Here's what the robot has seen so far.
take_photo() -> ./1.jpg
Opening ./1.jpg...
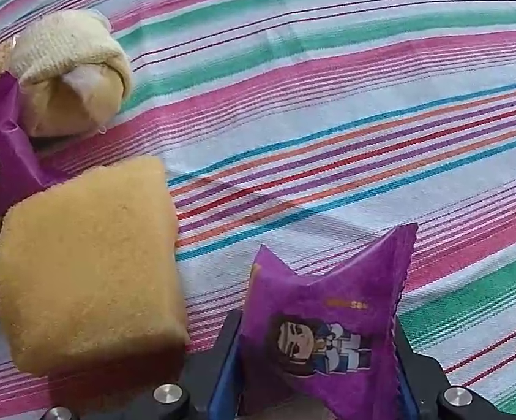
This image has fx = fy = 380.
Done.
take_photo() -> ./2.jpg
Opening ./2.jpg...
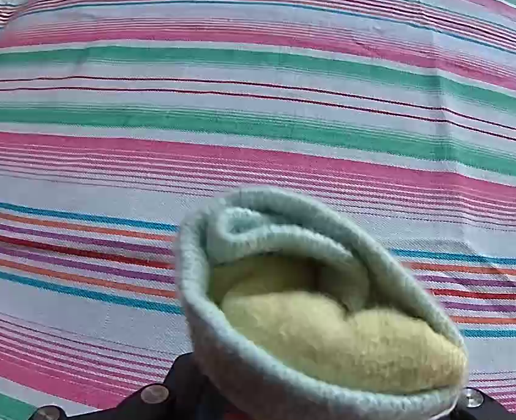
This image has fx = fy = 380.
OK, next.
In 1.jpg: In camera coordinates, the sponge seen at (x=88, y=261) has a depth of 10 cm.
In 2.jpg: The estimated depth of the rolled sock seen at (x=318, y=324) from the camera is 6 cm.
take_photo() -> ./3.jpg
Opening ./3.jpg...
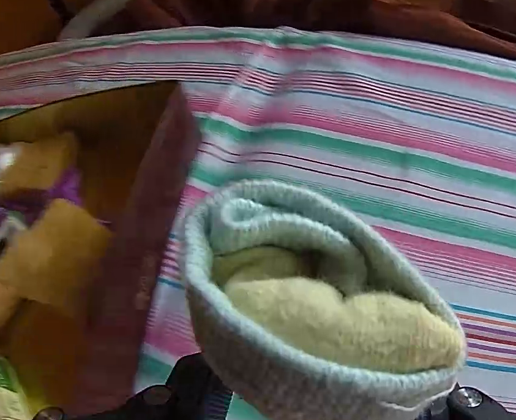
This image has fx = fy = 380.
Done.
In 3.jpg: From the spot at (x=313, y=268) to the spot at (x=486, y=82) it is 31 cm.
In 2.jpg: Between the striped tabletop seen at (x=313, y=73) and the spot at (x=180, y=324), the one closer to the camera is the spot at (x=180, y=324).
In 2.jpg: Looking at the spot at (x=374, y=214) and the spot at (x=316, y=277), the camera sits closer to the spot at (x=316, y=277).
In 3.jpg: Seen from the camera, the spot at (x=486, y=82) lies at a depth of 28 cm.
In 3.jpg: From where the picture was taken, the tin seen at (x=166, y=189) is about 24 cm away.
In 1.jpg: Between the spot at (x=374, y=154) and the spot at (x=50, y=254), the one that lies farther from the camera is the spot at (x=374, y=154).
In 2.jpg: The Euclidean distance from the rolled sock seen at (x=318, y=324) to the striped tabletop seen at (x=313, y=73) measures 15 cm.
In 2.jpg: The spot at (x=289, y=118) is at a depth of 16 cm.
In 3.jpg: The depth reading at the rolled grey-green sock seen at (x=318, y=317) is 6 cm.
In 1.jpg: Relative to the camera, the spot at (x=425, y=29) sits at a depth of 17 cm.
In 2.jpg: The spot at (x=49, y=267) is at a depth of 13 cm.
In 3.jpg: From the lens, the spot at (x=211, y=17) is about 49 cm away.
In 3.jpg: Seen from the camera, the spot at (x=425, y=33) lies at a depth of 33 cm.
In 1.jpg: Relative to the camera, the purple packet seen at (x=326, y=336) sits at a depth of 9 cm.
